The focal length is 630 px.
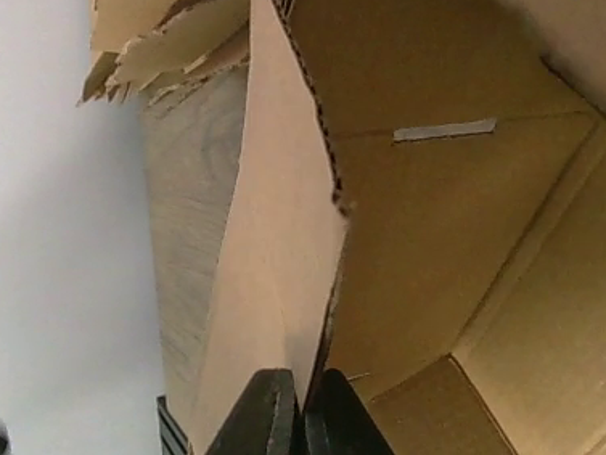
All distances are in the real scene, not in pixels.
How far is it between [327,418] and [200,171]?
426mm

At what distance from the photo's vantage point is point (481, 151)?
15.5cm

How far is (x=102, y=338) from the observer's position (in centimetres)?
72.2

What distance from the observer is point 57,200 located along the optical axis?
684 millimetres

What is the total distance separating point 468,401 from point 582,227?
81mm

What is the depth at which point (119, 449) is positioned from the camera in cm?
74.8

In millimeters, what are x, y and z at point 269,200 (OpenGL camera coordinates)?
(-5, 4, -95)

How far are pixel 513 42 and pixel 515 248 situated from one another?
0.080 m

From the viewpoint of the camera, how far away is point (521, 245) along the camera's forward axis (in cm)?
19.3

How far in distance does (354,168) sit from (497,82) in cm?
3.8

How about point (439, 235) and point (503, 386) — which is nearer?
point (439, 235)

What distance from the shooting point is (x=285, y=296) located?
3.49 inches

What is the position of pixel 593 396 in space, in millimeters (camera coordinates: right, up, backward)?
(81, -47, -179)

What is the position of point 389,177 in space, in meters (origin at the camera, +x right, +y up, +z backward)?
(0.020, 0.012, -0.147)

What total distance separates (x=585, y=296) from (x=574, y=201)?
0.086 feet

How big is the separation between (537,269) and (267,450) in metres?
0.140

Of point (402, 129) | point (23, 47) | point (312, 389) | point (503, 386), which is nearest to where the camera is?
point (312, 389)

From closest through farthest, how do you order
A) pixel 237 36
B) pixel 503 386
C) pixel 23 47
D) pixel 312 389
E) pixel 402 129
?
pixel 312 389, pixel 402 129, pixel 503 386, pixel 237 36, pixel 23 47

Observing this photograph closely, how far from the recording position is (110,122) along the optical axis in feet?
2.300

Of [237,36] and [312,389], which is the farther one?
[237,36]

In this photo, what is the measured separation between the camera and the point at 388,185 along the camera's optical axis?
149 mm

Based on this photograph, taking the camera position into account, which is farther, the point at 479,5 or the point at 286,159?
the point at 479,5

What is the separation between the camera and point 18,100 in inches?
25.87
